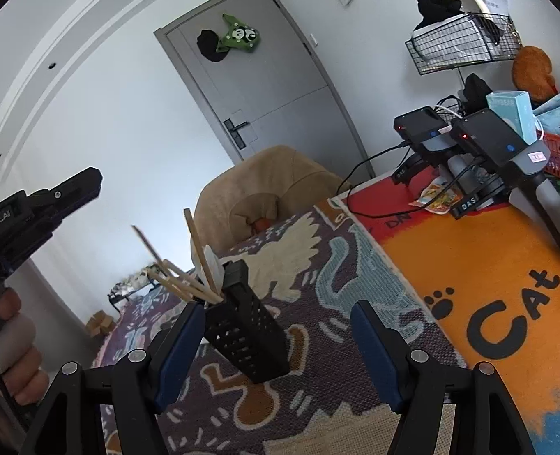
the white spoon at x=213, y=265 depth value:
0.22m.
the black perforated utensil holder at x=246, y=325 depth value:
0.21m.
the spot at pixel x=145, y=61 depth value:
1.36m.
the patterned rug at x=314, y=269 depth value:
0.38m.
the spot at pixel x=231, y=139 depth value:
1.66m.
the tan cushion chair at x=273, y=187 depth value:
0.75m.
